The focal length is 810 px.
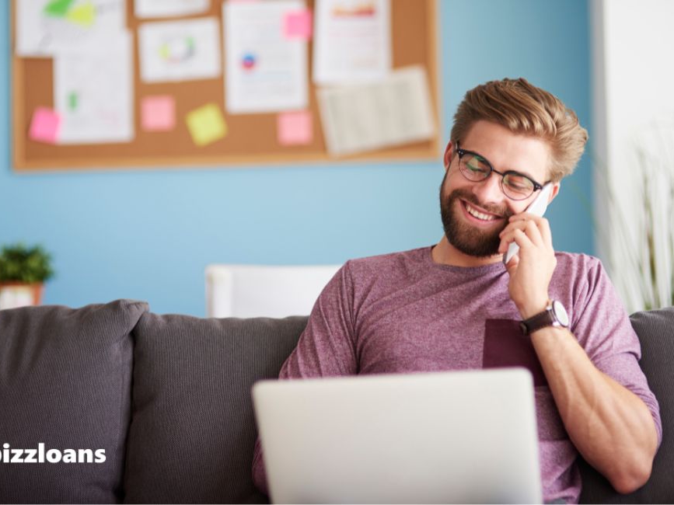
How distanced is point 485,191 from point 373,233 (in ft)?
5.18

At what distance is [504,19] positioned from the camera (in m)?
3.04

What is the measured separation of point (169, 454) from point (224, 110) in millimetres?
1909

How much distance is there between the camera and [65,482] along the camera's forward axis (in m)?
1.50

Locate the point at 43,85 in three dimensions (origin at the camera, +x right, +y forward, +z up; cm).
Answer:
(-120, 329, 68)

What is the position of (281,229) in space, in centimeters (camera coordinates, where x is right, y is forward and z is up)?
(-22, 317, 9)

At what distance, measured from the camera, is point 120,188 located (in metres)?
3.24

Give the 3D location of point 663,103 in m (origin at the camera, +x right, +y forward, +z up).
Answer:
(1.10, 2.74, 0.50)

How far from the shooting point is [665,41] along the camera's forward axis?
2.74 metres

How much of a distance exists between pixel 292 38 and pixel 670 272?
1.61 metres

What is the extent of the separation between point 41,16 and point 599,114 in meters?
2.22

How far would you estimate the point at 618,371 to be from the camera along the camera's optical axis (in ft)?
4.54

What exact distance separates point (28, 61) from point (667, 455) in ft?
9.39

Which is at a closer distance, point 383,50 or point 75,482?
point 75,482

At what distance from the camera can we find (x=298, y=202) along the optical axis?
316cm

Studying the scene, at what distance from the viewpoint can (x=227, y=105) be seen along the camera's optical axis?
3171 millimetres

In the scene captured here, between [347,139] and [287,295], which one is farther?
[347,139]

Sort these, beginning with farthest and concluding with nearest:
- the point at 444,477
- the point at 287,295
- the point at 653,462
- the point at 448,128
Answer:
the point at 448,128, the point at 287,295, the point at 653,462, the point at 444,477

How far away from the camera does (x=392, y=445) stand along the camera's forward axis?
92 cm

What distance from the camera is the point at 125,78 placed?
323 centimetres

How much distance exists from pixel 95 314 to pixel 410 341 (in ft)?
2.10

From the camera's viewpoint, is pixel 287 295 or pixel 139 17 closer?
pixel 287 295

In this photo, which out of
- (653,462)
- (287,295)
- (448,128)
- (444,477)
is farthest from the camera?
(448,128)
